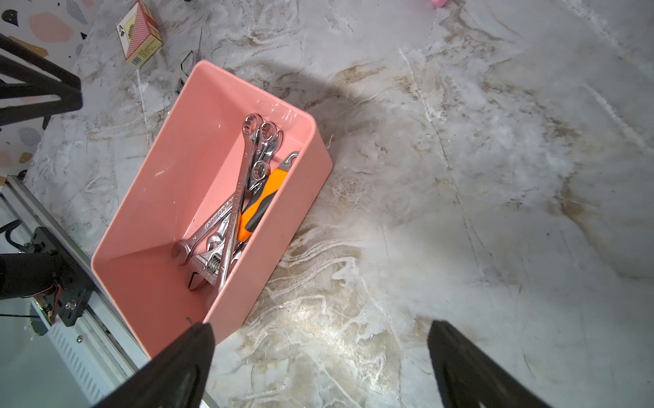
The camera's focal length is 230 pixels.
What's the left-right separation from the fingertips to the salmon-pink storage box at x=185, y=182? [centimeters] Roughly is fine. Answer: The TCP must translate sideways to align with the salmon-pink storage box at x=185, y=182, by 17 cm to the left.
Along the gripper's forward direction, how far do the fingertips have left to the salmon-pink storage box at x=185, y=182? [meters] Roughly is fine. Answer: The forward offset of the salmon-pink storage box at x=185, y=182 from the gripper's fingertips along the gripper's axis is 0.19 m.
